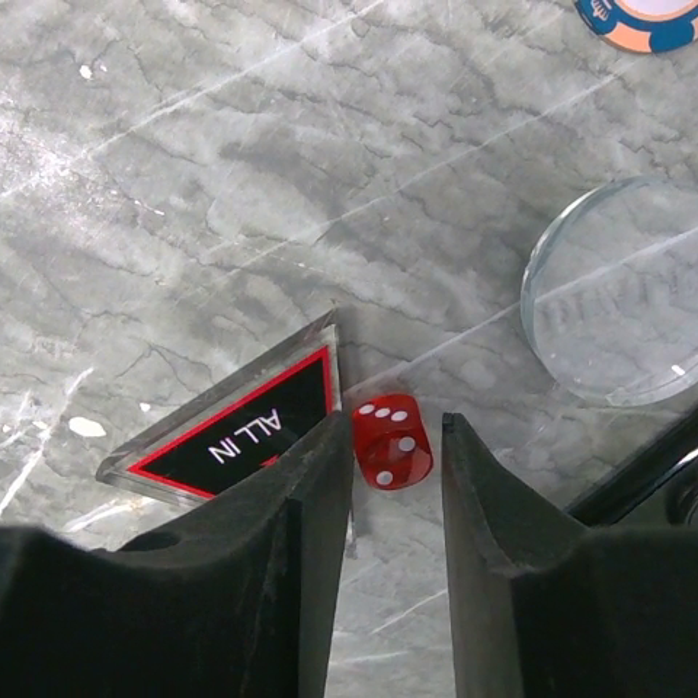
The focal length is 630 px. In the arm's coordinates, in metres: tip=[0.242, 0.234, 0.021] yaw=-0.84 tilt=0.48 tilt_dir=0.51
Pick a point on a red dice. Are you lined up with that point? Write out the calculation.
Red dice: at (387, 425)
Spot straight below the gripper: (390, 401)
Offset right in the image ≈ -0.001 m
Offset up in the image ≈ -0.006 m
Image right, in the arm's axes = (cos(yaw), sin(yaw)) = (cos(-0.84), sin(-0.84)) = (0.667, -0.745)
Image up, in the arm's axes = (-sin(yaw), cos(yaw)) = (0.745, 0.667)
Move = offset right · image right + offset up · image up = -0.001 · (0.667, -0.745) + (-0.006) · (0.745, 0.667) = (-0.005, -0.003) m
Goal = tip + move = (0.242, 0.234) + (-0.005, -0.003) = (0.237, 0.231) m
Length of the move = √((-0.005)² + (-0.003)²) = 0.006 m
Lined up (within 0.02 m)? 0.006 < 0.02, so yes
